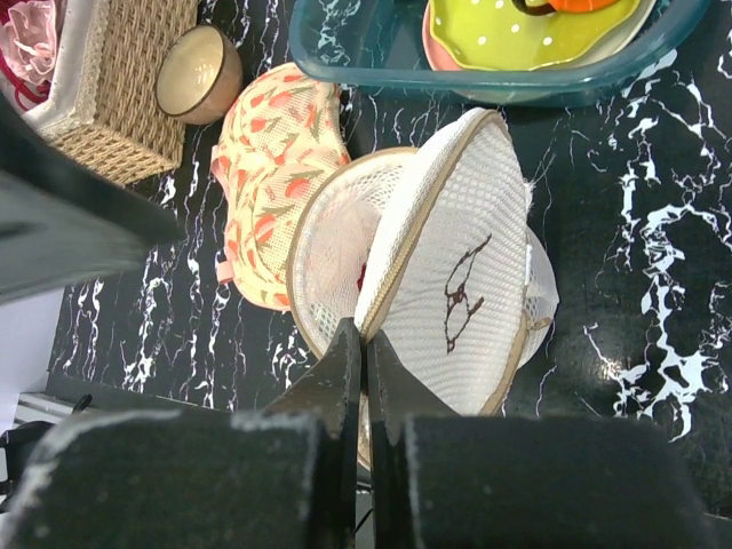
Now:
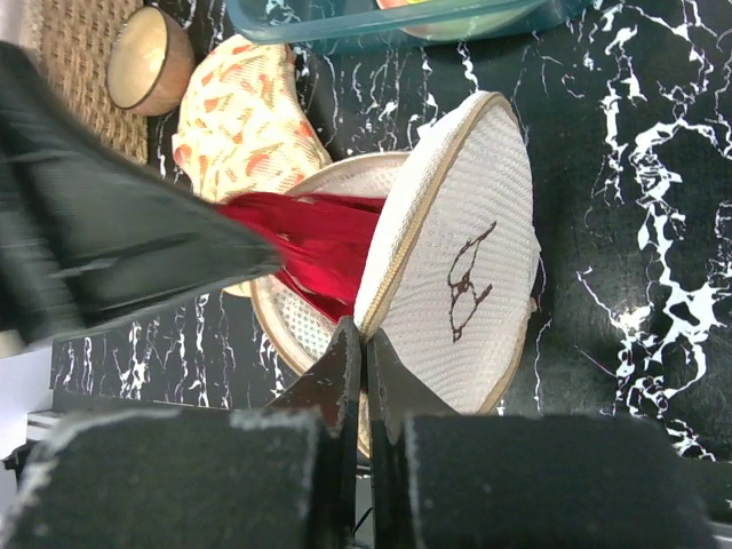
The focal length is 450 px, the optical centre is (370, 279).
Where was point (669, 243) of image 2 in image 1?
[669, 311]
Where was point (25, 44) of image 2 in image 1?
[89, 44]
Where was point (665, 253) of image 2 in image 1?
[664, 320]
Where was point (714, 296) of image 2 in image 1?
[703, 364]
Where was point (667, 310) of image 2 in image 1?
[661, 371]
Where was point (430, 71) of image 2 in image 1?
hidden
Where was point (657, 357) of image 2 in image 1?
[648, 411]
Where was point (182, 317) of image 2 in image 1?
[197, 318]
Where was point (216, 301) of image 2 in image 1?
[234, 308]
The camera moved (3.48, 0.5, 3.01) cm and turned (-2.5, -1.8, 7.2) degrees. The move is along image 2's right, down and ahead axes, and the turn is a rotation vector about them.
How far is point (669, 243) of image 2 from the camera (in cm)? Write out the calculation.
In image 1: (669, 311)
Lens distortion: small
Corrected for the turn = (669, 311) rotated by (2.5, 1.8, -7.2) degrees = (690, 252)
Shift in x = 690 − 669 = 21 px
Pixels from centre = 690 − 370 = 320 px
Depth = (focal length × move right − pixels from centre × move ahead) ÷ shift = (450 × 3.48 − 320 × 3.01) ÷ 21 = (1566 − 963.2) ÷ 21 = 602.8 ÷ 21 = 28.7 cm
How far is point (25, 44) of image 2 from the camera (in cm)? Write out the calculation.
In image 1: (89, 44)
Lens distortion: small
Corrected for the turn = (89, 44) rotated by (2.5, 1.8, -7.2) degrees = (74, 60)
Shift in x = 74 − 25 = 49 px
Pixels from centre = 74 − 370 = -296 px
Depth = (focal length × move right − pixels from centre × move ahead) ÷ shift = (450 × 3.48 − (-296) × 3.01) ÷ 49 = (1566 − (-890.96)) ÷ 49 = 2456.96 ÷ 49 = 50.1 cm
